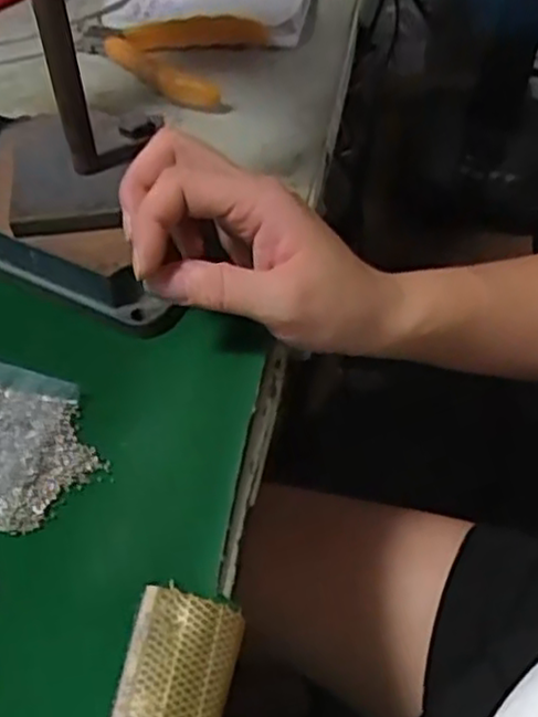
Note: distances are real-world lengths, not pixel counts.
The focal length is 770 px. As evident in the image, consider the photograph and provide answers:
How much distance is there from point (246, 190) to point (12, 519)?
0.558 ft

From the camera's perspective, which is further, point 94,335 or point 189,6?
point 189,6

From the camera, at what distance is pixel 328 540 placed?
0.47 meters

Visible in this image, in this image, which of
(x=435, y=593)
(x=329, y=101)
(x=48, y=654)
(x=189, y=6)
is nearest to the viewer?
(x=48, y=654)

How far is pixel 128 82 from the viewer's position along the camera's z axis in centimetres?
54.4

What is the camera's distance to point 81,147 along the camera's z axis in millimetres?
391

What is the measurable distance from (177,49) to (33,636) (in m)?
0.43

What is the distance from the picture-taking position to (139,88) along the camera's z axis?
0.53m

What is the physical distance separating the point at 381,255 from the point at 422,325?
616mm

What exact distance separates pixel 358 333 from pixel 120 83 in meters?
0.29

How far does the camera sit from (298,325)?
330mm

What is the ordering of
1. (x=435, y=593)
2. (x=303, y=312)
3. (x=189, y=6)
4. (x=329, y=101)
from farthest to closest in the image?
(x=189, y=6) → (x=329, y=101) → (x=435, y=593) → (x=303, y=312)

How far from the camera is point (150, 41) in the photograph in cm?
56.1

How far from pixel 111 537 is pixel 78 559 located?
16 mm

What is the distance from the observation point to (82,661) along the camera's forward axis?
0.28 meters

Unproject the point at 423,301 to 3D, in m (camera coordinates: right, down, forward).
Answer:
(0.074, -0.026, 0.376)

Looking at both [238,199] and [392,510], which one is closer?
[238,199]

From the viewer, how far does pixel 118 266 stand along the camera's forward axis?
37.4 cm

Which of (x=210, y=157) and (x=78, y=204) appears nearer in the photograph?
(x=210, y=157)

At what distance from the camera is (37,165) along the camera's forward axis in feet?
1.35

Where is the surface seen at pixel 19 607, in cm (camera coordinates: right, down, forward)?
(-10.1, 10.0, 29.7)

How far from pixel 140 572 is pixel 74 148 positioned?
0.690 ft

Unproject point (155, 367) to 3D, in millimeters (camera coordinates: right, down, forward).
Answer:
(-56, 5, 376)
